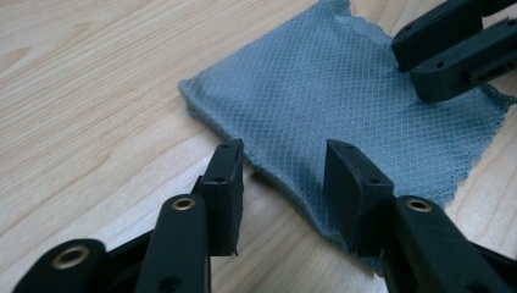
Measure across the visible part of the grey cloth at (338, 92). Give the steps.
Real span ≈ 12.3 cm
Edges: (273, 32), (452, 198)
Span in pixels = √((452 - 273)² + (198 - 32)²) = 244 px
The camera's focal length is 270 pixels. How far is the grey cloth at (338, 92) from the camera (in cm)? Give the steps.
Depth = focal length × real span / span in pixels = 270 × 12.3 / 244 = 13.6 cm
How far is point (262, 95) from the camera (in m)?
0.120
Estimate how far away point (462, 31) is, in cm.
13.2
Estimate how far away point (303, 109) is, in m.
0.132
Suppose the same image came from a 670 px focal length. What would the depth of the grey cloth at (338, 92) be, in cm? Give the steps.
Depth = focal length × real span / span in pixels = 670 × 12.3 / 244 = 33.8 cm
